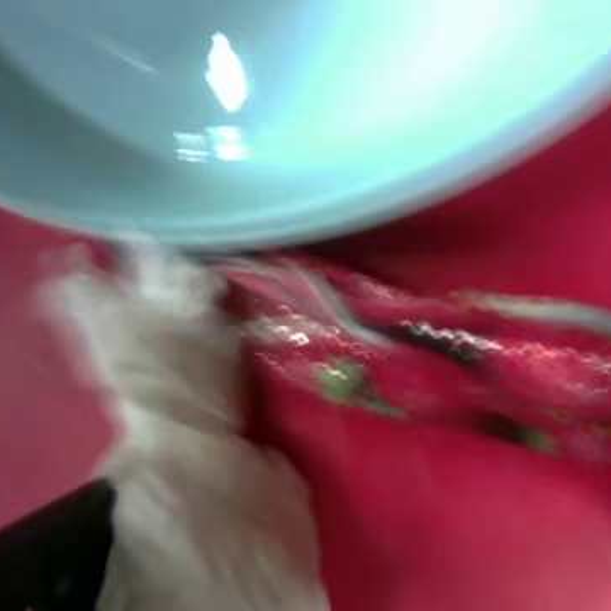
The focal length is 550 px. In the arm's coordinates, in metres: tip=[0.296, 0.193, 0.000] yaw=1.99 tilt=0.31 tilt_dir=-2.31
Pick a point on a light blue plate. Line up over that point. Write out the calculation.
Light blue plate: pixel (211, 124)
Spot straight below the gripper: (392, 476)
Error right in the image ≈ -0.032 m
Error up in the image ≈ 0.065 m
Image right, in the arm's axes = (cos(yaw), sin(yaw)) = (cos(1.99), sin(1.99)) = (-0.407, 0.913)
Image up, in the arm's axes = (-sin(yaw), cos(yaw)) = (-0.913, -0.407)
Move = error right × image right + error up × image up = -0.032 × (-0.407, 0.913) + 0.065 × (-0.913, -0.407) = (-0.046, -0.056) m
New position = tip + move = (0.296, 0.193) + (-0.046, -0.056) = (0.250, 0.137) m
Distance to move = √((-0.046)² + (-0.056)²) = 0.072 m
Lined up already (within 0.02 m)? 0.072 ≥ 0.02, so no
